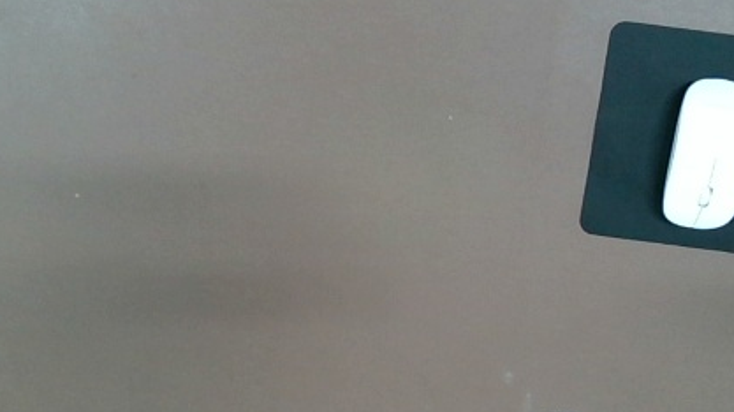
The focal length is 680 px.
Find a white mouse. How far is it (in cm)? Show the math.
Position in the image: (720, 115)
Opposite edges: (697, 228), (728, 79)
Size in the image = sqrt((728 - 697)^2 + (228 - 79)^2) = 152 px
Actual size: about 11.0 cm
Distance = focal length * actual size / size in the image = 680 * 11.0 / 152 = 49.2 cm
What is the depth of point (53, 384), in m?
0.57
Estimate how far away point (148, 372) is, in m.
0.57
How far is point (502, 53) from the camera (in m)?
0.51
